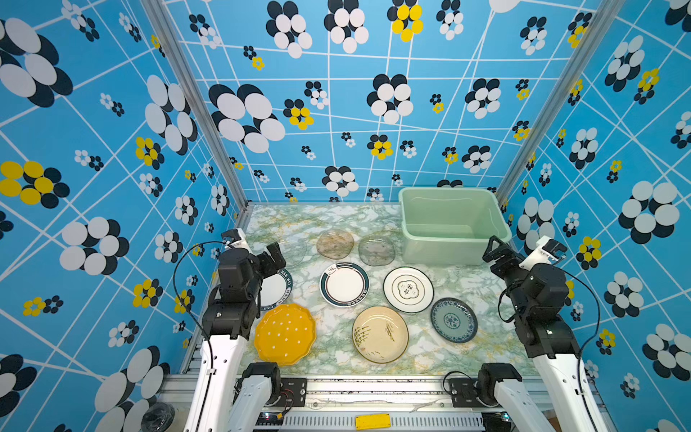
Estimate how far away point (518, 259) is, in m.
0.614
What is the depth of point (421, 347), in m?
0.833
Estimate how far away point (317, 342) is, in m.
0.843
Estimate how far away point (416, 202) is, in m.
1.091
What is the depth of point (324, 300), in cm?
91.6
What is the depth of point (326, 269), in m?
0.992
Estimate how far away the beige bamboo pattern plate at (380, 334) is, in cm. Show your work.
Edges: (352, 334), (409, 334)
Real size ≈ 17.9 cm
Size in the image = 409 - 352 = 57 px
Focal length ≈ 260 px
Distance from the camera = focal length × real size / size in the image = 260 × 17.9 / 57 = 81.6 cm
